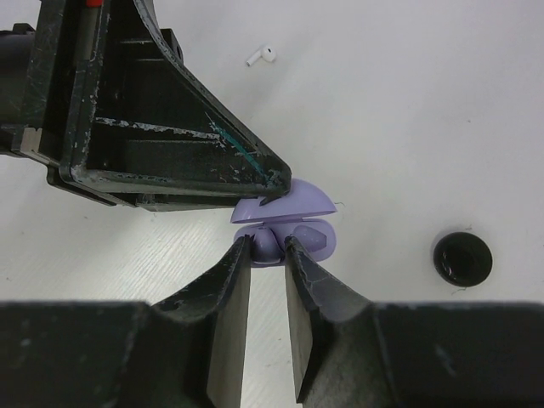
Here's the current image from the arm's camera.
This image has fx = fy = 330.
### If the white earbud at <267, 53> were pushed straight away from the black disc at <461, 257>, which way would it move from the camera's view, left or right?
left

### Which object has less sideways clearance from the picture's right border, the black disc at <461, 257> or the white earbud at <267, 53>?
the black disc

### A graduated filter darkens the photo progressively toward its top edge. Which of the black disc at <461, 257> or the white earbud at <267, 53> gets darkened more?
the white earbud

### Reading the picture as a north-up map, is the white earbud at <267, 53> further south than the black disc at <461, 257>?
no

